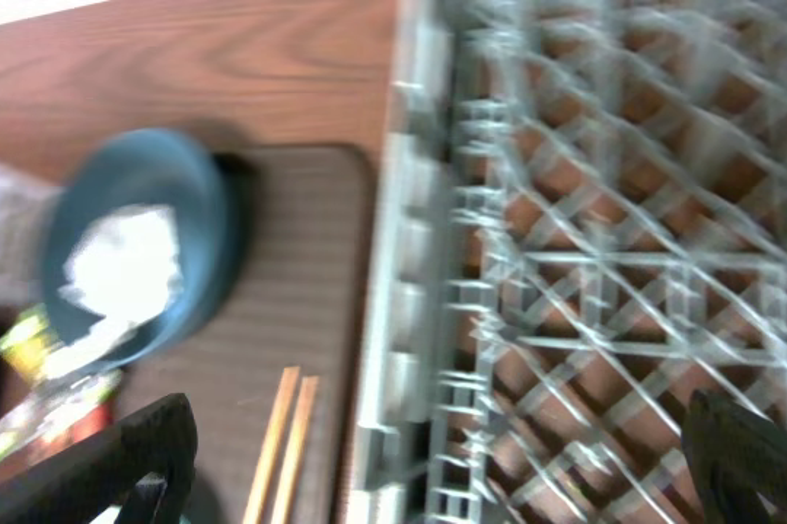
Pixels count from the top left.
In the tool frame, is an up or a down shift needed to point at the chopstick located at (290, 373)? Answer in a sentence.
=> In the end effector's frame, pointing straight at the chopstick located at (290, 373) requires the gripper to move down.
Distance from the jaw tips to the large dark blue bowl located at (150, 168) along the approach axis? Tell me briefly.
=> Around 352 mm forward.
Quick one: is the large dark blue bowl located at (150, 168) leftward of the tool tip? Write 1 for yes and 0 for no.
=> 1
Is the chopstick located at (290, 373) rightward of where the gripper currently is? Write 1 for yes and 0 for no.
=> 0
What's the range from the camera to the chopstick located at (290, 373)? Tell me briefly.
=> Depth: 365 mm.
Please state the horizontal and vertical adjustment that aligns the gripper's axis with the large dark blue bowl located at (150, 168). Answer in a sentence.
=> It's 270 mm left and 31 mm down in the gripper's frame.
